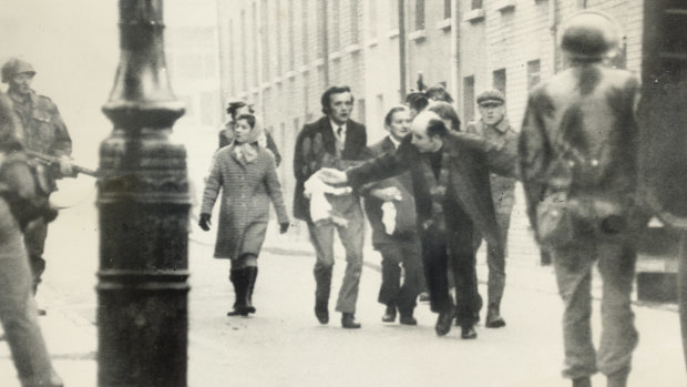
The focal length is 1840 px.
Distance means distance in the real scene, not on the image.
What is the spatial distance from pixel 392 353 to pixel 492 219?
1.41 metres

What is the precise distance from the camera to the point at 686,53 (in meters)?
13.8

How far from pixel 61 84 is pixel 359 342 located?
4076mm

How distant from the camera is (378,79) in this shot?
36.0m

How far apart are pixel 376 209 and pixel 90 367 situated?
4327 millimetres

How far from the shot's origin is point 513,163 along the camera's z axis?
12.6 metres

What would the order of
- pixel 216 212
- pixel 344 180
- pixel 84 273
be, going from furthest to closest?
pixel 216 212
pixel 84 273
pixel 344 180

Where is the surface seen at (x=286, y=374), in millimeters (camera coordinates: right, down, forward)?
(-344, 1088, 11086)

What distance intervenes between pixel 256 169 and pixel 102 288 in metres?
8.99

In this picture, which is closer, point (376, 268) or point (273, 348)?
point (273, 348)

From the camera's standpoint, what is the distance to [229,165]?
51.4 ft

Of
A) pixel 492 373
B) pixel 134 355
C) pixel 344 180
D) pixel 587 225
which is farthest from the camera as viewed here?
pixel 344 180

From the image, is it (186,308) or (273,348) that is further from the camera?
(273,348)

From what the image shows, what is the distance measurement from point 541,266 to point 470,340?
35.1 feet

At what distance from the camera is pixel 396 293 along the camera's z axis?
578 inches

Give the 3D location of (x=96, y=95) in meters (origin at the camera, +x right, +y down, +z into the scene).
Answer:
(-1.24, -0.49, 9.26)

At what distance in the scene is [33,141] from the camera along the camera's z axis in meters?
13.3

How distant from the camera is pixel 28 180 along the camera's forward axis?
27.0ft

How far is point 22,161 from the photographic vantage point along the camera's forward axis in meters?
8.26

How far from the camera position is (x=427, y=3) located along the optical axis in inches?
1270

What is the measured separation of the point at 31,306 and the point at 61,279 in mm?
12200

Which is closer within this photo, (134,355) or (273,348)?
(134,355)

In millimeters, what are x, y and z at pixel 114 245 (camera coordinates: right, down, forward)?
(-826, 188, 6648)
